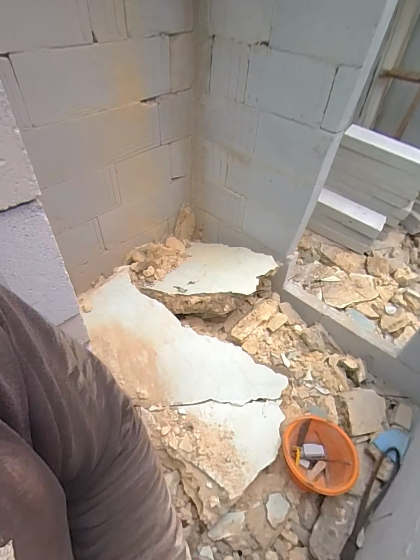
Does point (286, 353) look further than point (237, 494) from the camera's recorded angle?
Yes

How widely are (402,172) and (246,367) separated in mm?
1637

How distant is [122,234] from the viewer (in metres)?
1.590

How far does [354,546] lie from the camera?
1.102 meters

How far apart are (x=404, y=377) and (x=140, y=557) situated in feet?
5.286

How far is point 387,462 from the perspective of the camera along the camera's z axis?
124.9 cm

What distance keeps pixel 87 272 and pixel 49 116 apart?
694mm

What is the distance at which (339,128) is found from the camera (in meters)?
1.176

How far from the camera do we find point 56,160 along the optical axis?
118.9 cm

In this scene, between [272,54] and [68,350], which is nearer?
[68,350]

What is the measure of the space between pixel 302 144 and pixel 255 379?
3.237 ft

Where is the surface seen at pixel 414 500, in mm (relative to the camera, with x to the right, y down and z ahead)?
(599, 645, 930)

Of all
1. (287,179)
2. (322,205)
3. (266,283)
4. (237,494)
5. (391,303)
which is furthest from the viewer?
(322,205)

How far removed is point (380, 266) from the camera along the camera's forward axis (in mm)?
2176

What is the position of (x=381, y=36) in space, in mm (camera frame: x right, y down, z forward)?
(530, -750, 981)

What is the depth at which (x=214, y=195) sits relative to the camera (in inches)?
70.02

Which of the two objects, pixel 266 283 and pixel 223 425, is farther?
pixel 266 283

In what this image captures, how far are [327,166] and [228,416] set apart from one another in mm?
1089

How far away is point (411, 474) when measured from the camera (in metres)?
1.101

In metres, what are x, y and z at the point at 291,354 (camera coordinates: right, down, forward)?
(0.410, 0.374, 1.598)

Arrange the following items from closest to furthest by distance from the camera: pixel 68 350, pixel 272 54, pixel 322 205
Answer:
pixel 68 350
pixel 272 54
pixel 322 205

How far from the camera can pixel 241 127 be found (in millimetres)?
1453

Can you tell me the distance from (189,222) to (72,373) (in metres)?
1.617
